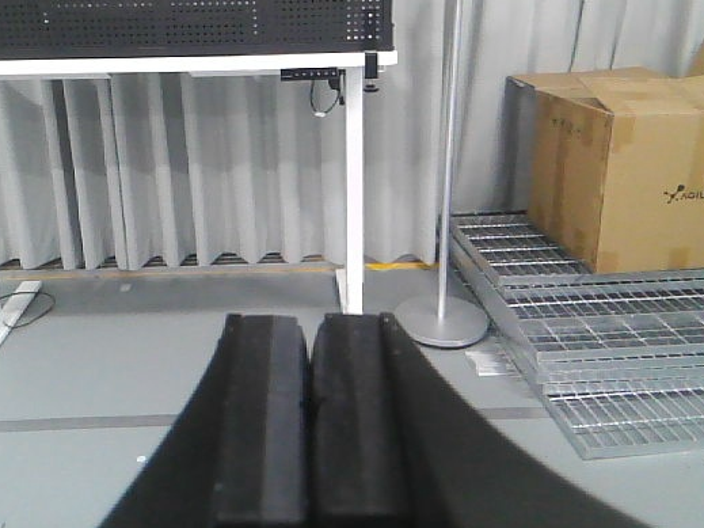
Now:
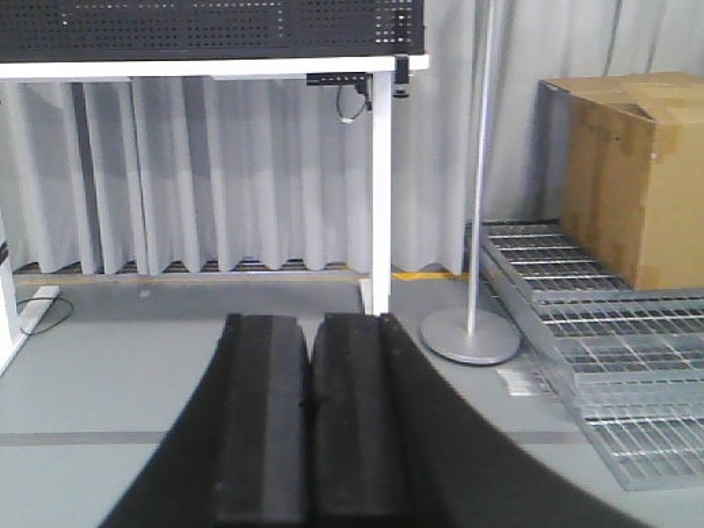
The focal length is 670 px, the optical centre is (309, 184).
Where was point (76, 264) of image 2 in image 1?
[57, 259]
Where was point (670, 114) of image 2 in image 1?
[627, 107]
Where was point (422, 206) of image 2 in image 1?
[395, 199]
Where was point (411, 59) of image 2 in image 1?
[380, 54]
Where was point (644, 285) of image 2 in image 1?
[604, 270]
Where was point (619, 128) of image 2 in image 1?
[579, 120]
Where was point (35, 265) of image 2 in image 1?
[17, 261]
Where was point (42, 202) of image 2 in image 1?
[23, 199]
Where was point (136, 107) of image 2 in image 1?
[115, 104]
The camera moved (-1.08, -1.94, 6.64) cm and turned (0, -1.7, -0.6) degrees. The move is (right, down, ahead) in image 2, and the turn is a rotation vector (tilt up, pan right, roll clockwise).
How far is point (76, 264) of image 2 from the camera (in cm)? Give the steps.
Same point in image 1: (57, 259)
Lens distortion: small
With the camera's turn undone = (57, 259) rotated by (0, 1.7, 0.6) degrees = (79, 256)
Parallax in y = 256 − 264 = -8 px, too small to triangulate
Depth ≈ 236.4 cm
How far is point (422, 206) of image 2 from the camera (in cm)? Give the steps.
Same point in image 1: (395, 199)
Lens distortion: small
With the camera's turn undone = (395, 199) rotated by (0, 1.7, 0.6) degrees = (415, 200)
Parallax in x = 415 − 422 = -7 px, too small to triangulate
Depth ≈ 227.1 cm
